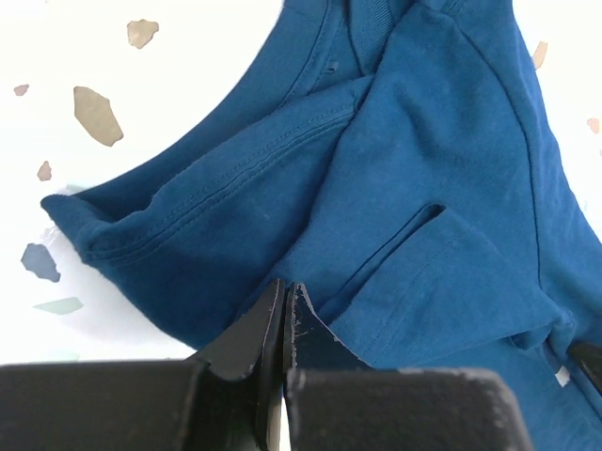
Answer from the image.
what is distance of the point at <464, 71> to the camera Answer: I'd estimate 166 mm.
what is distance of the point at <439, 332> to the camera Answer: I'd estimate 190 mm.
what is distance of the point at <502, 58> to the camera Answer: I'd estimate 163 mm.
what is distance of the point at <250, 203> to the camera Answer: I'd estimate 149 mm.
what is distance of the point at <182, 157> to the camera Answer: I'd estimate 139 mm.
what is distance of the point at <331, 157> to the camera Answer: I'd estimate 162 mm.
